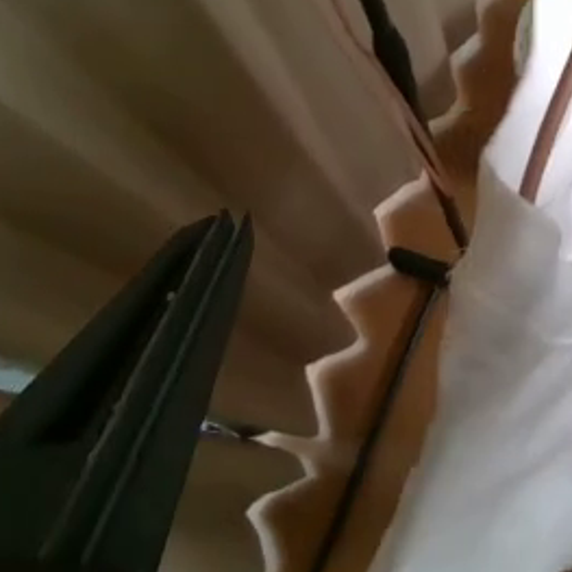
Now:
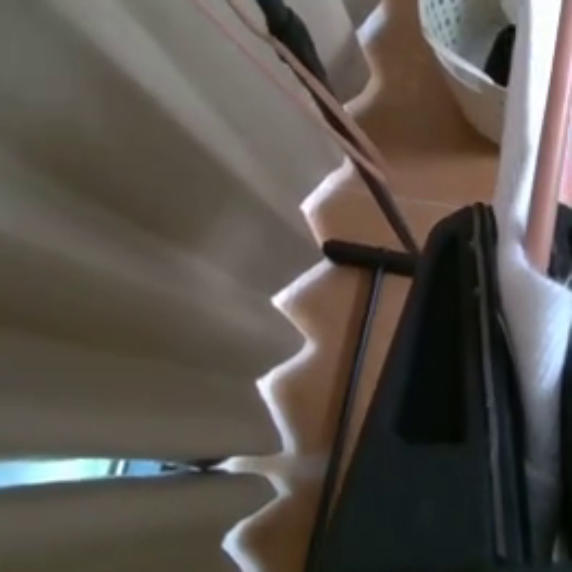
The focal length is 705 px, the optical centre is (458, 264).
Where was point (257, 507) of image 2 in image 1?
[285, 483]
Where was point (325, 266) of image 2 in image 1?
[387, 271]
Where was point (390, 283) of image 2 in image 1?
[441, 298]
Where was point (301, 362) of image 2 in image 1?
[350, 356]
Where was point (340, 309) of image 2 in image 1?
[394, 315]
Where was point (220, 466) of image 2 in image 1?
[258, 438]
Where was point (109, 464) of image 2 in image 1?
hidden
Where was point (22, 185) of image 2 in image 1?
[139, 147]
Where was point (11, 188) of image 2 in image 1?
[130, 147]
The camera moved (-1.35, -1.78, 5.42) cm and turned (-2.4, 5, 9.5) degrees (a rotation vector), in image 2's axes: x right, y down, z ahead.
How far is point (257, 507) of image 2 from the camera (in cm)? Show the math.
Match in image 1: (285, 483)
Lens distortion: small
Without the rotation = (285, 483) rotated by (2.4, -5, -9.5) degrees = (258, 487)
Parallax in y = 487 − 507 = -20 px
Pixels from centre = 487 − 264 = 223 px
Depth = (focal length × move down − pixels from centre × move ahead) ÷ parallax = (705 × (-1.78) − 223 × 5.42) ÷ (-20) = (-1254.9 − 1208.66) ÷ (-20) = -2463.56 ÷ (-20) = 123.2 cm
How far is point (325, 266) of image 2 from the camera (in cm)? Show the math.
Match in image 1: (387, 271)
Lens distortion: small
Without the rotation = (387, 271) rotated by (2.4, -5, -9.5) degrees = (324, 258)
Parallax in y = 258 − 266 = -8 px, too small to triangulate
Estimated depth ≈ 139.7 cm
